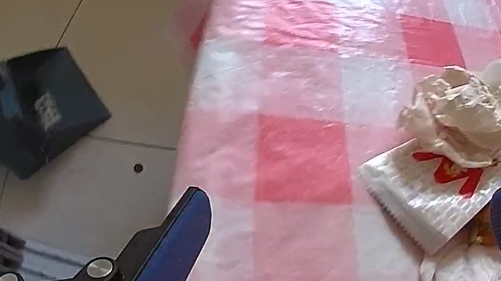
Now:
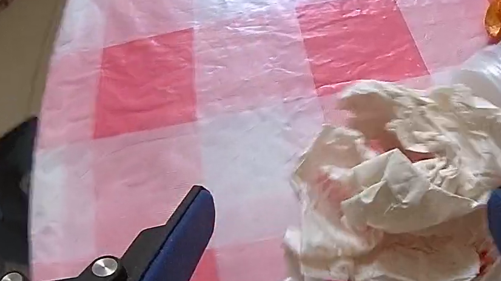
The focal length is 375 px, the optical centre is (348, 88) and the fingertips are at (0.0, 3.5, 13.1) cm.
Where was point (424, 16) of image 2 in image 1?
[468, 41]
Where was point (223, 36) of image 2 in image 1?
[354, 14]
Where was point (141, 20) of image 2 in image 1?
out of view
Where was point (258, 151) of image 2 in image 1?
[374, 79]
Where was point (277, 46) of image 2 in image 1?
[387, 30]
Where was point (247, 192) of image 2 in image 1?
[366, 98]
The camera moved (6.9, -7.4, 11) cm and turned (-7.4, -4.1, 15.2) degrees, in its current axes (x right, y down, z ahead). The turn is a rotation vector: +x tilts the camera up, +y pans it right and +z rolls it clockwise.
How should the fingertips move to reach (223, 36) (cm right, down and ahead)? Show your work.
Match in image 1: (354, 14)
Lens distortion: small
With the camera's turn undone = (354, 14) rotated by (7.4, 4.1, -15.2) degrees = (354, -40)
Shift in x = 354 − 223 = 131 px
Pixels from centre = 354 − 348 = 6 px
Depth = (focal length × move right − pixels from centre × move ahead) ÷ shift = (375 × 6.9 − 6 × 11) ÷ 131 = (2587.5 − 66) ÷ 131 = 2521.5 ÷ 131 = 19.2 cm
Right of the camera ≈ -6.7 cm
Down from the camera ≈ -2.8 cm
Offset = (right, down, depth) − fingertips = (-6.7, -2.8, 19.2) − (0.0, 3.5, 13.1) = (-6.7, -6.3, 6.1) cm
Between the fingers? no
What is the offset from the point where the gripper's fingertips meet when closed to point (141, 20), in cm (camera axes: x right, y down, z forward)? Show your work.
Match in image 1: out of view, so can't triangulate
Depth by eye ≈ 18.6 cm
Right of the camera ≈ -11.7 cm
Down from the camera ≈ -3.8 cm
Offset = (right, down, depth) − fingertips = (-11.7, -3.8, 18.6) − (0.0, 3.5, 13.1) = (-11.7, -7.3, 5.5) cm
Between the fingers? no
